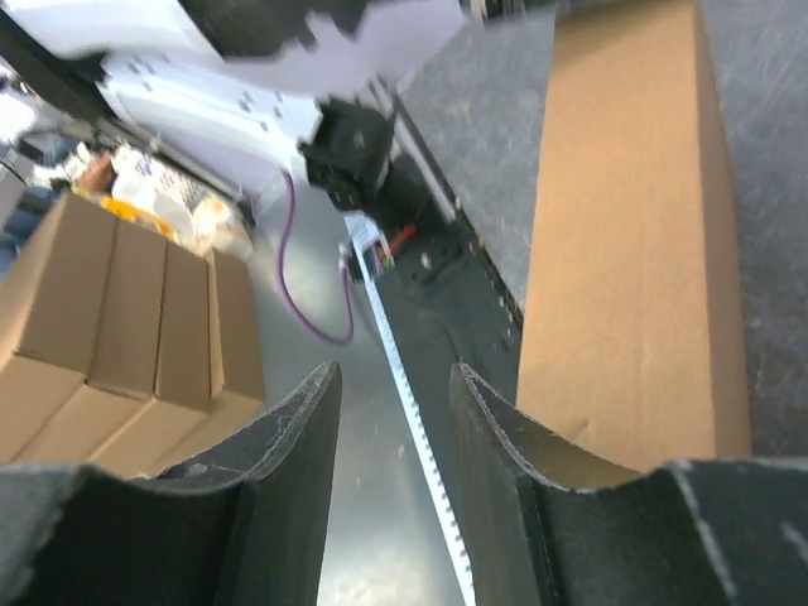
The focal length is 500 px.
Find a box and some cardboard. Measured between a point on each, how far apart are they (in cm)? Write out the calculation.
Box: pixel (52, 291), depth ≈ 47.5 cm
Cardboard: pixel (633, 371), depth ≈ 16.0 cm
Offset in the image plane ≈ 41.7 cm
Depth offset = 47.5 − 16.0 = 31.5 cm
Total distance = √(offset in the image plane² + depth offset²) = √(41.7² + 31.5²) = 52.3 cm
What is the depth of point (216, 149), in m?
0.76
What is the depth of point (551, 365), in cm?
17.7
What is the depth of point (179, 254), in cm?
66.4
